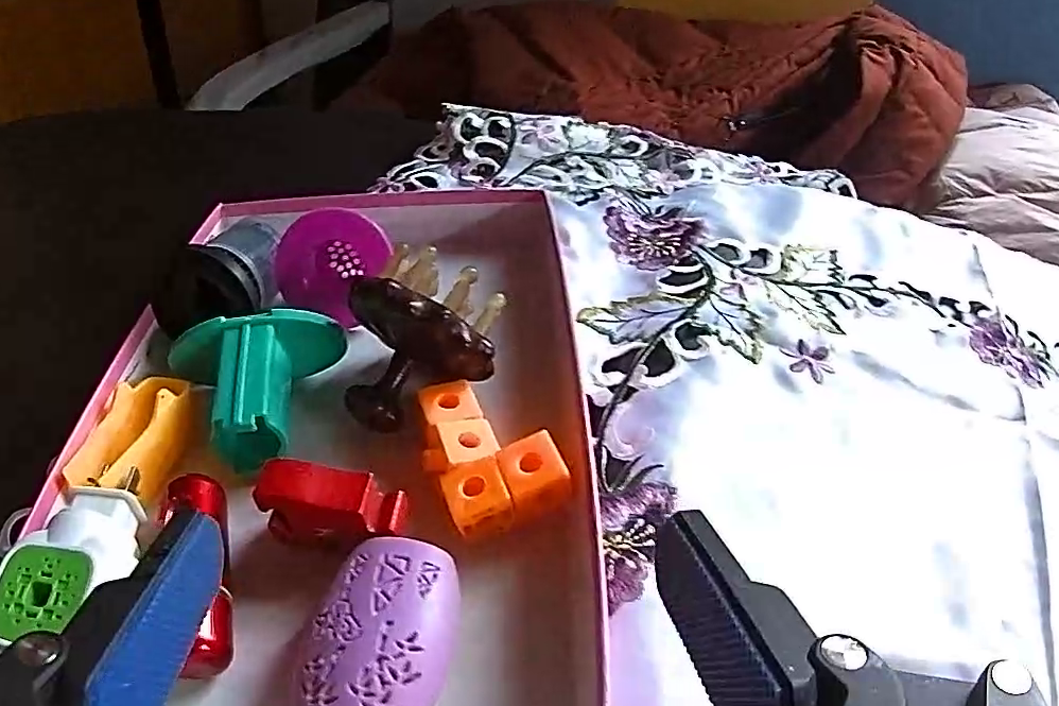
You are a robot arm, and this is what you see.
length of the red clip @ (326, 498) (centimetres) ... 4.9
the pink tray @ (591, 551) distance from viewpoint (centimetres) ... 18.3
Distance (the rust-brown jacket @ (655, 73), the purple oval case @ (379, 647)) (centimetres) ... 70.0
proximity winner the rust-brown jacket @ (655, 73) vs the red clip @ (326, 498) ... red clip
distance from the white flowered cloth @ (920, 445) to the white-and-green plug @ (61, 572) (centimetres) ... 33.7
